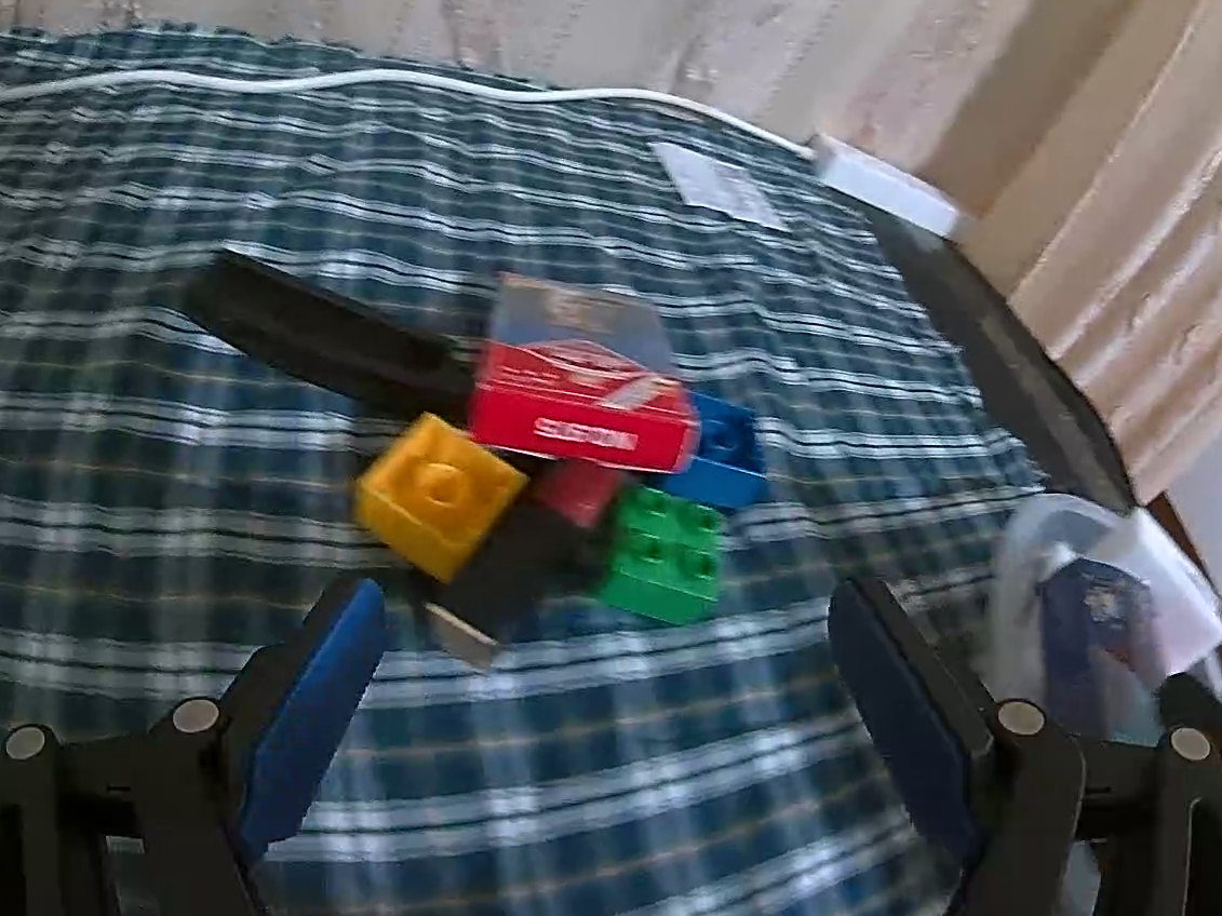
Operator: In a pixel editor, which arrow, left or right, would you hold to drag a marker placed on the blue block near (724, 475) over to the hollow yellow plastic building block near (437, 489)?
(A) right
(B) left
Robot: (B)
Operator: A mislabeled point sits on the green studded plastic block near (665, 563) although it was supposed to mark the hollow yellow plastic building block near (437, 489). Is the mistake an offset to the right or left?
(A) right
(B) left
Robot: (A)
